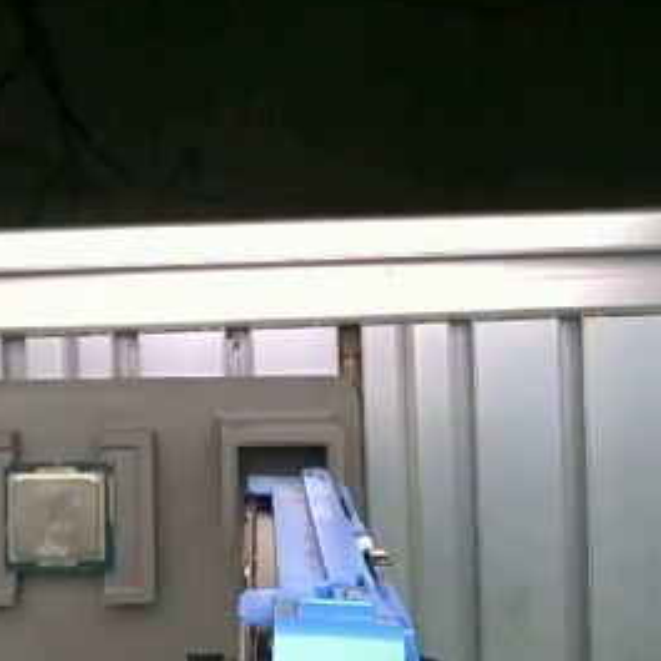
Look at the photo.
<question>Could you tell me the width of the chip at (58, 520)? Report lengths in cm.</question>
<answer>3.5 cm</answer>
